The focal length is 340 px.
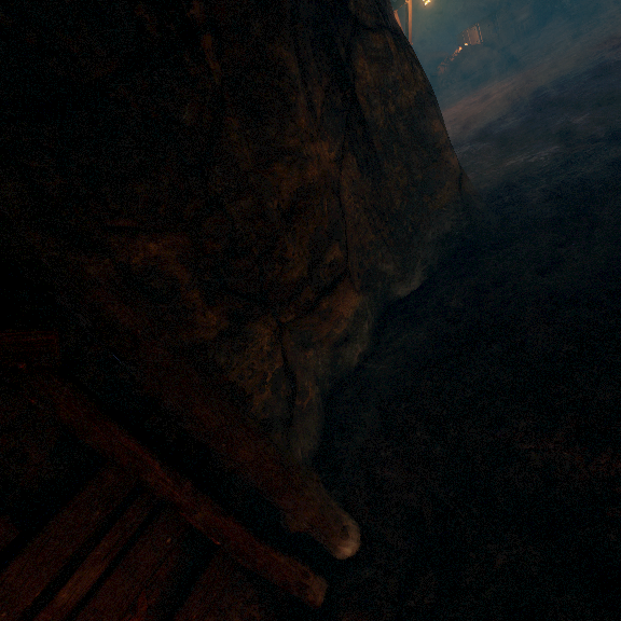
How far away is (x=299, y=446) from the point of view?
367 centimetres

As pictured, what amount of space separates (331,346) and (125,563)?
2.93m

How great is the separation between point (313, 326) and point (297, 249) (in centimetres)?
107

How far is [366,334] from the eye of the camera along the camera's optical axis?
469 centimetres

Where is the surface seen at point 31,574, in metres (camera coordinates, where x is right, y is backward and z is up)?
(-1.35, -1.72, -1.27)

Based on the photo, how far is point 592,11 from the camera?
1465 centimetres

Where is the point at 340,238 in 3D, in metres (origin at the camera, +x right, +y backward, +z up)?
(0.35, -3.98, 0.83)

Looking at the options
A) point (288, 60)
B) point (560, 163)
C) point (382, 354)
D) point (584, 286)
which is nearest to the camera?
point (288, 60)

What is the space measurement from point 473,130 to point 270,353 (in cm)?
1032

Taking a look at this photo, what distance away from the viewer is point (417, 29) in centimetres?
2052

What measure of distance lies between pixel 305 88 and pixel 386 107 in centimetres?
152

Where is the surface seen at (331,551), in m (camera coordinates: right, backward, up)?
(0.18, -2.87, -1.99)

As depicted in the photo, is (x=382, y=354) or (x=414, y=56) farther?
(x=414, y=56)

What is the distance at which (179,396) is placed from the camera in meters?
1.91

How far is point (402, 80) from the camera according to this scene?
187 inches

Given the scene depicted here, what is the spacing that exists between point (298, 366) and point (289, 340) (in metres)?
0.31

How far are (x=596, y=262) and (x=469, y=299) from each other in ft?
4.59

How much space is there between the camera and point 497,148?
806 centimetres

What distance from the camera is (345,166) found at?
13.8 feet

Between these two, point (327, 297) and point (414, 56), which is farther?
point (414, 56)

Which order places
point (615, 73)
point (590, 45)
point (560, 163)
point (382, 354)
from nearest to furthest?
point (382, 354) → point (560, 163) → point (615, 73) → point (590, 45)

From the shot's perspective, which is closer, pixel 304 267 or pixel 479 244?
pixel 304 267

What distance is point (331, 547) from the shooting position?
281 centimetres
